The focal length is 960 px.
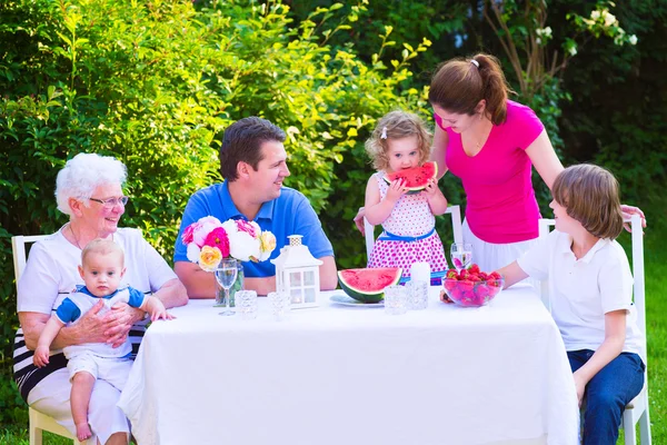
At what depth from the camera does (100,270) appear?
353 centimetres

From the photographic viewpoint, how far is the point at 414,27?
335 inches

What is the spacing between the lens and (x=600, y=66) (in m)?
10.7

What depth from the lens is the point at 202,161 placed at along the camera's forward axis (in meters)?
5.18

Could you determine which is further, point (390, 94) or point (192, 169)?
point (390, 94)

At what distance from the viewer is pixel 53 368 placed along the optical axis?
374 cm

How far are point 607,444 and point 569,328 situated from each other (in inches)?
20.5

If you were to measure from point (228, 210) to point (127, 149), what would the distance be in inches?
48.3

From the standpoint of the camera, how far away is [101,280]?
3.54m

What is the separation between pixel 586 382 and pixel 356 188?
3321 millimetres

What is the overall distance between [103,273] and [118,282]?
0.08m

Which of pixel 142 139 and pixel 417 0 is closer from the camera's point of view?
pixel 142 139

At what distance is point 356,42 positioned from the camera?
27.6 ft

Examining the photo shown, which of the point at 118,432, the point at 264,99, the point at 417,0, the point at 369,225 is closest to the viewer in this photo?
the point at 118,432

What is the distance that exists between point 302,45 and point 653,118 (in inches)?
259

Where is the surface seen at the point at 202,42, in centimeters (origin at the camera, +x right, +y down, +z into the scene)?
(-75, -104, 552)

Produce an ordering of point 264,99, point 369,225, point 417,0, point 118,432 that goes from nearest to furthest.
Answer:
1. point 118,432
2. point 369,225
3. point 264,99
4. point 417,0

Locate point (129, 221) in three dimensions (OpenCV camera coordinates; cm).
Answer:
(-105, 0, 493)

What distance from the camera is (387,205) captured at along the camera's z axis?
14.2ft

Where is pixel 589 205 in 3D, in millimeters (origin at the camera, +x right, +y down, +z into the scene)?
(957, -64, 3574)

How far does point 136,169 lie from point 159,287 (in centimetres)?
136

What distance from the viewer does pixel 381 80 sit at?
6953mm

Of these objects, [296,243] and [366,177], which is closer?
[296,243]
